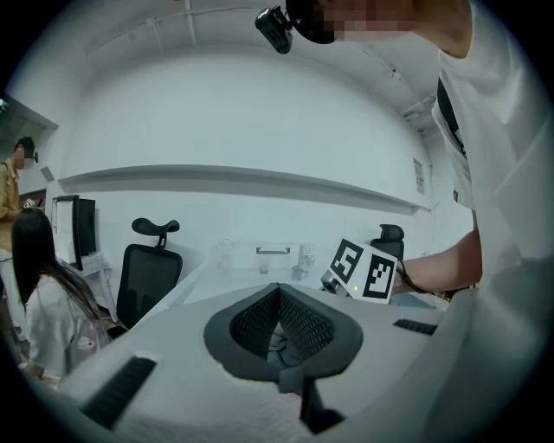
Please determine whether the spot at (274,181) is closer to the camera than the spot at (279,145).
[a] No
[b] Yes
a
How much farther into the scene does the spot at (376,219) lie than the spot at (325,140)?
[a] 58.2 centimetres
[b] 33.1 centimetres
b
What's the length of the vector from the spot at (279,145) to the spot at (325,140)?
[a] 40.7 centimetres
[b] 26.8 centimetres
a
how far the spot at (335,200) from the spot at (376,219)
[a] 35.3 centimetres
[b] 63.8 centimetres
b
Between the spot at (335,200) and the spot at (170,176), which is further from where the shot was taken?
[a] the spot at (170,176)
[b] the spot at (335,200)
b
